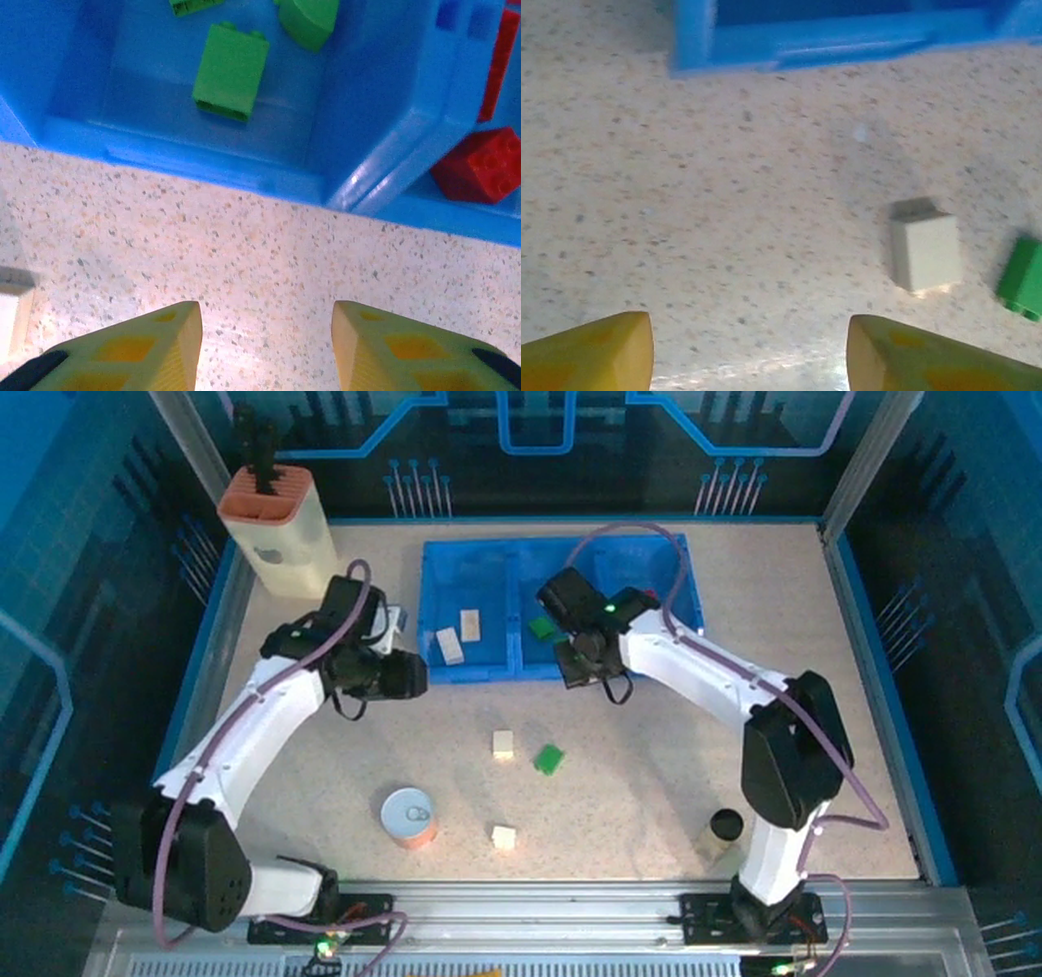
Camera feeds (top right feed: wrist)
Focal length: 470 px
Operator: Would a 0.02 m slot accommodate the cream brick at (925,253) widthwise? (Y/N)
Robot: N
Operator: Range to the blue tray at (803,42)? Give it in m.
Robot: About 0.186 m.
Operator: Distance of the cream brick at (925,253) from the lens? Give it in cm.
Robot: That's 24.9 cm.
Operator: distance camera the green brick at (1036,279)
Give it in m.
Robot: 0.268 m or so.
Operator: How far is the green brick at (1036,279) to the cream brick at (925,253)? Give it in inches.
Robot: My estimate is 3.1 in.
